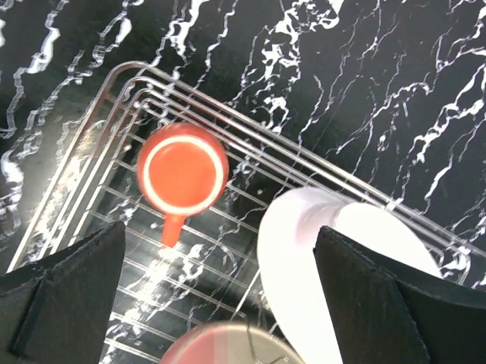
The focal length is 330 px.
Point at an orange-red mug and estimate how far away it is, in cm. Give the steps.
Pixel: (183, 169)
Edges: (151, 202), (213, 135)
Apparent span = sqrt((213 - 151)**2 + (202 - 135)**2) = 91 px
Real span ~ 6.8 cm
Depth = focal length * real span / apparent span = 330 * 6.8 / 91 = 24.7 cm
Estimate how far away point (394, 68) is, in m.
0.386
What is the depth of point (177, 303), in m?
0.384
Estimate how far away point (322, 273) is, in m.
0.139
